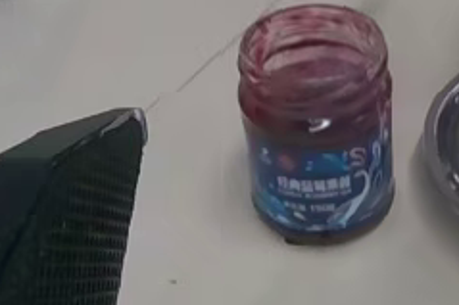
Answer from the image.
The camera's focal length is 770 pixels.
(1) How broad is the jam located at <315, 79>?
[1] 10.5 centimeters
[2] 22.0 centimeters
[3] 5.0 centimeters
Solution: 3
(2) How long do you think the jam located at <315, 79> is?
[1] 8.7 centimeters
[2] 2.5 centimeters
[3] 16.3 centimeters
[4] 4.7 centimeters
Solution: 1
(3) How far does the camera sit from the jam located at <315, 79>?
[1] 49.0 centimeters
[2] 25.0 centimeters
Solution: 2
